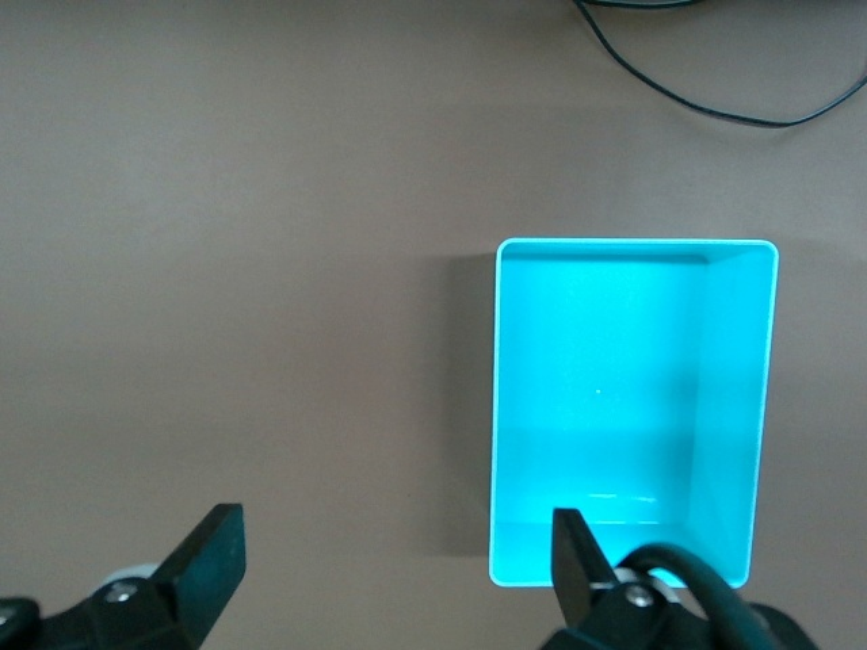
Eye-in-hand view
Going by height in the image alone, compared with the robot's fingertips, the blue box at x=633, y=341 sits higher.
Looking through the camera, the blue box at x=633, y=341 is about 55.4 cm away.
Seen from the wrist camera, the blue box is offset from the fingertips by 22.3 cm right.
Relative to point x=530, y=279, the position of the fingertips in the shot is lower.
